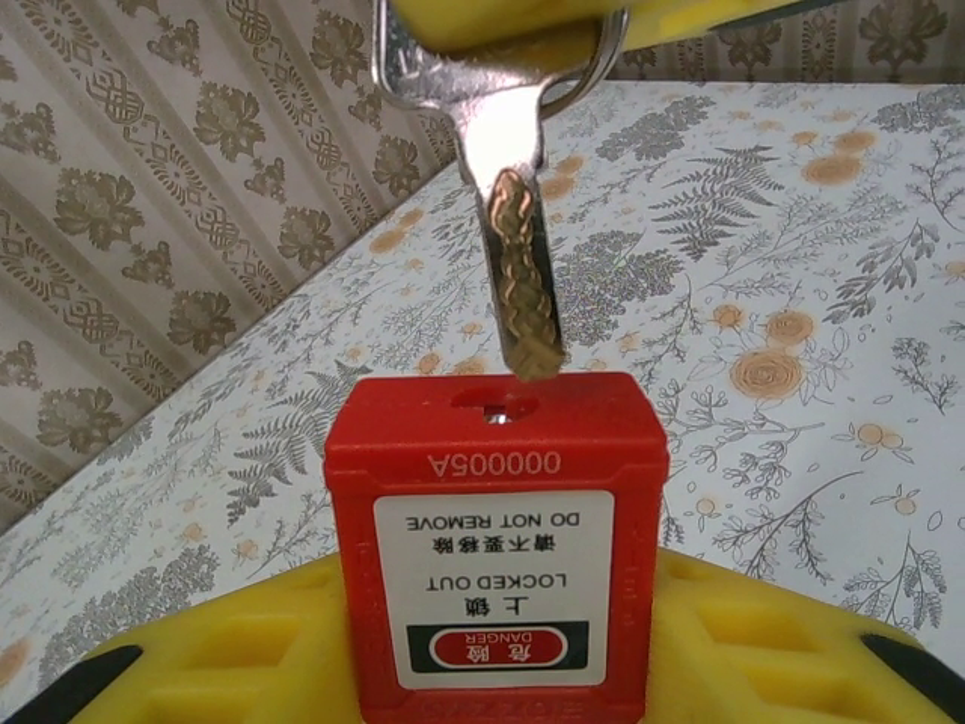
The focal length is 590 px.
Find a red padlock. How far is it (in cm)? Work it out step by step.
Pixel: (498, 498)
Opposite edges: (341, 548), (655, 548)
Size in the image = 655 - 341 = 314 px
Real size ~ 3.7 cm
Depth = focal length * real size / size in the image = 590 * 3.7 / 314 = 7.0 cm
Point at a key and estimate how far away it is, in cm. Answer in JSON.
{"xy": [490, 91], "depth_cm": 6.1}
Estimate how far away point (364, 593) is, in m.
0.072
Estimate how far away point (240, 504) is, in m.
0.427
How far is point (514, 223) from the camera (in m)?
0.063
